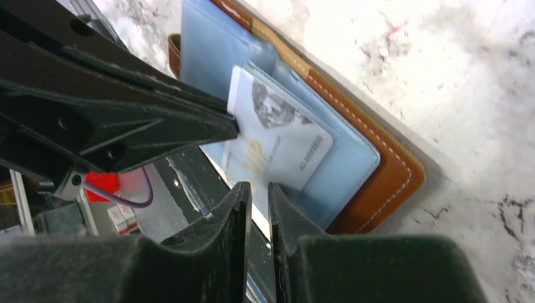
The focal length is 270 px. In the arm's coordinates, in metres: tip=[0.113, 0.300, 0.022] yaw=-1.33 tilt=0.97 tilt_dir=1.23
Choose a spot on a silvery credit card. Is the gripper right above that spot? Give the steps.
Silvery credit card: at (277, 151)
Where the gripper would land: (264, 185)
Gap right in the image ≈ 0.013 m
Gap up in the image ≈ 0.025 m
Image right, in the arm's axes = (cos(yaw), sin(yaw)) = (cos(-1.33), sin(-1.33)) = (0.238, -0.971)
Image up, in the arm's axes = (-sin(yaw), cos(yaw)) = (0.971, 0.238)
Move = gap right · image right + gap up · image up = 0.013 · (0.238, -0.971) + 0.025 · (0.971, 0.238) = (0.027, -0.007) m
Target = tip + move = (0.113, 0.300) + (0.027, -0.007) = (0.140, 0.293) m
Length of the move = √(0.027² + (-0.007)²) = 0.028 m
Lined up (within 0.02 m)? 0.028 ≥ 0.02, so no
